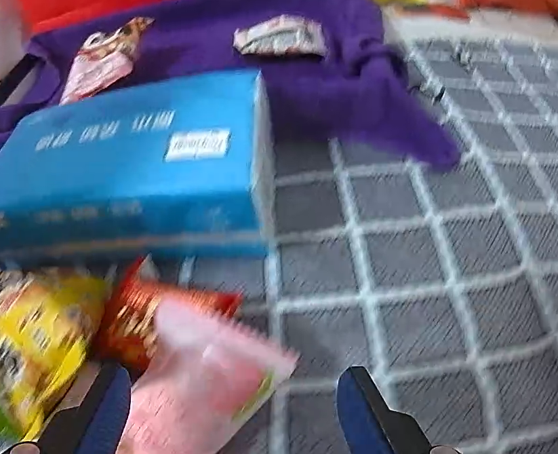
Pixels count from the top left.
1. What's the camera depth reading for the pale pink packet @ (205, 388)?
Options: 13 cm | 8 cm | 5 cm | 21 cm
13 cm
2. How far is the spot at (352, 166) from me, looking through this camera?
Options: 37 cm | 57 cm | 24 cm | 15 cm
24 cm
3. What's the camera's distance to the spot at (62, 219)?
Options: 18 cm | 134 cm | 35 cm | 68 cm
18 cm
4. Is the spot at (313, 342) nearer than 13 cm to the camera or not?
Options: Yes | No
No
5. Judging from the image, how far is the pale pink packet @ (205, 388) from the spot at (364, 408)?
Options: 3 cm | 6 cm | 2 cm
6 cm
